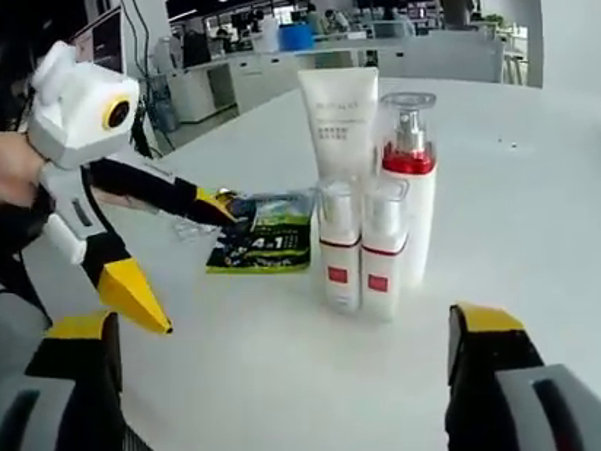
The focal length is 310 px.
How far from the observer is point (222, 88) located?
3.442 m

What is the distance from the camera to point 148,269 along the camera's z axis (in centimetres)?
33.4

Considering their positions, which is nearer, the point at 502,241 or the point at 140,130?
the point at 502,241

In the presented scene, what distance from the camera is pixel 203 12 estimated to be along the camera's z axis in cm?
427.1

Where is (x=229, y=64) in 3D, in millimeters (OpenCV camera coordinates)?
(-725, -1633, 2779)

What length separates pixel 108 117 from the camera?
16.7cm

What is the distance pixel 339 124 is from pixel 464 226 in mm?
204

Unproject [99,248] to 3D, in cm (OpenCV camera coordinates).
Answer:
(-11.0, 1.7, 14.4)

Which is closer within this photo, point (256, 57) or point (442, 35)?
point (442, 35)

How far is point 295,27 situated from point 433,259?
2.898 meters

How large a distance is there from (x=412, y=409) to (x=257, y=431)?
10.5 centimetres

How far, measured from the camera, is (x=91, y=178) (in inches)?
7.55

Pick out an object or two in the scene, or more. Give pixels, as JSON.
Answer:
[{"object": "white tabletop", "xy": [578, 205]}]

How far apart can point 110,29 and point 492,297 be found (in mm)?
812

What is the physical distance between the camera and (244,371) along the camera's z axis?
0.220 meters

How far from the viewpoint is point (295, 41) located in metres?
2.532

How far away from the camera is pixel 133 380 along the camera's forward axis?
0.697 ft

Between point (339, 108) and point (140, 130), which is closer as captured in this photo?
point (339, 108)
